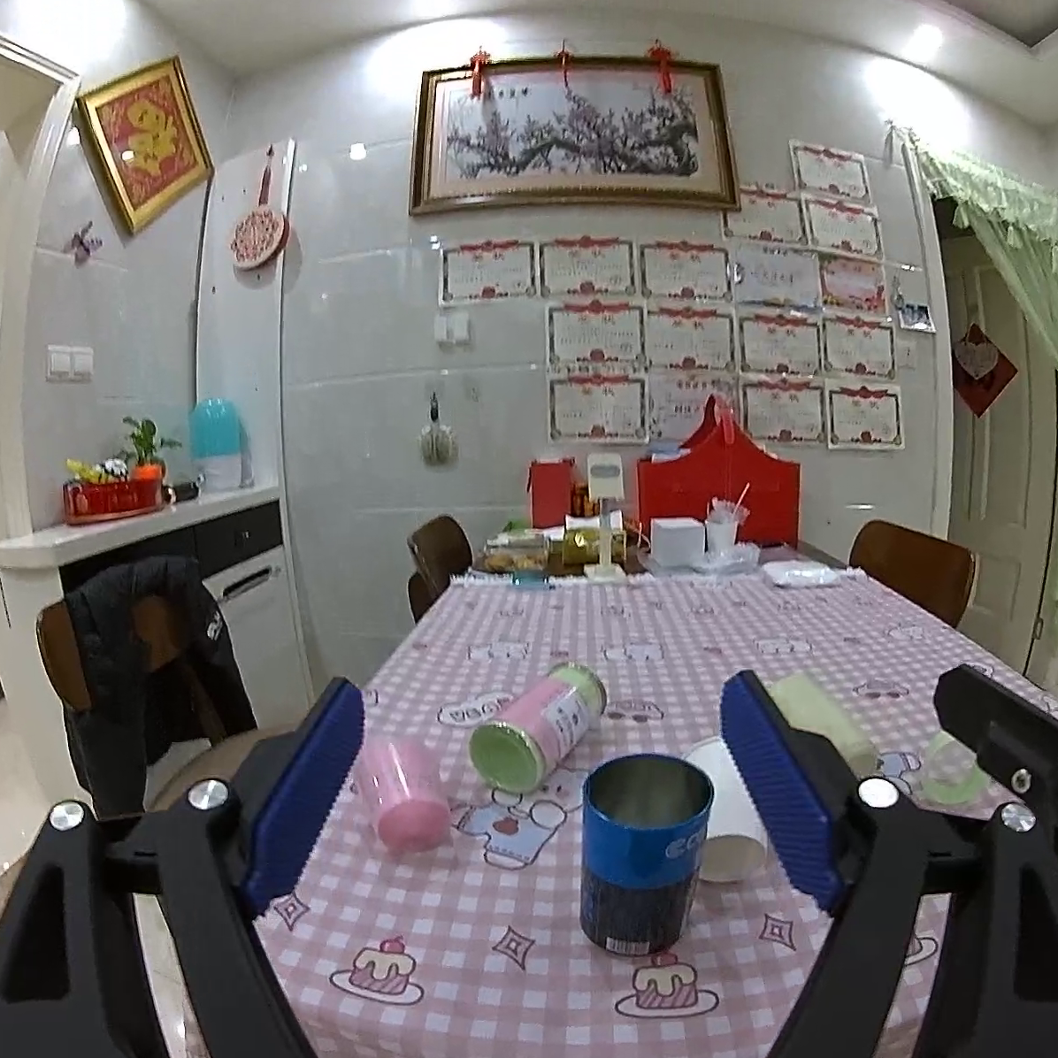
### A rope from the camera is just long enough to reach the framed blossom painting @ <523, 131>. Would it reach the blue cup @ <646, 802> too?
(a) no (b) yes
b

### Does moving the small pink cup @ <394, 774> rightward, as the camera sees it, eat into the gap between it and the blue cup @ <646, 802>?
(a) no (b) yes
b

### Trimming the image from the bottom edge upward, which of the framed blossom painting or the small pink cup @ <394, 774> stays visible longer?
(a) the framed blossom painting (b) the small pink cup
a

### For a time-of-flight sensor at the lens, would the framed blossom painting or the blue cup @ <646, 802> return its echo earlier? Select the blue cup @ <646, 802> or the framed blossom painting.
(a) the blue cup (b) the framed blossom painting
a

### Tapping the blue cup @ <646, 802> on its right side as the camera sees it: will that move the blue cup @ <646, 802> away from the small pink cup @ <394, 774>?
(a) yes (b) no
b

